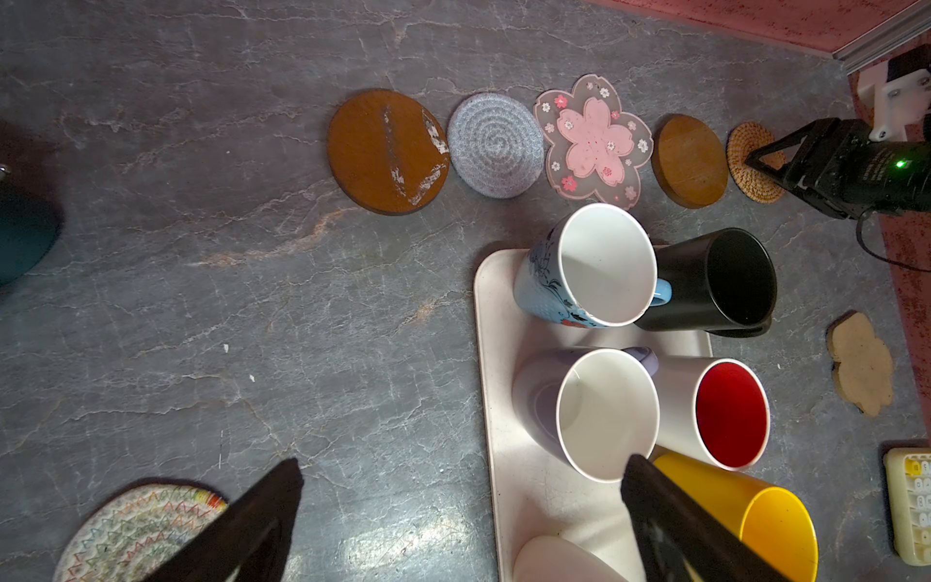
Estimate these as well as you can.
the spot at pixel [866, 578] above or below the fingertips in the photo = below
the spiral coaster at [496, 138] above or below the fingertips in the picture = above
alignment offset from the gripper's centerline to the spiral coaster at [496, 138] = right 1.4 inches, up 2.6 inches
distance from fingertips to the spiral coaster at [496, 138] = 12.2 inches
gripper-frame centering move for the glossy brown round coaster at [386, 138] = left 2.7 inches, up 2.7 inches
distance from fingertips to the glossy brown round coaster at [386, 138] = 11.0 inches
